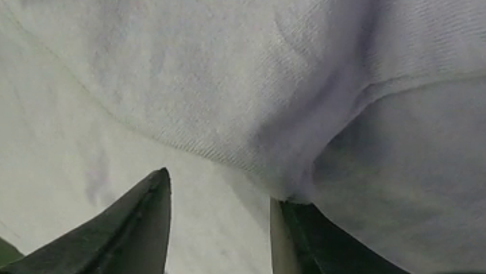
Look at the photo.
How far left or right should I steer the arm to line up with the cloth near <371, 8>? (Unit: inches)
1.2 to the right

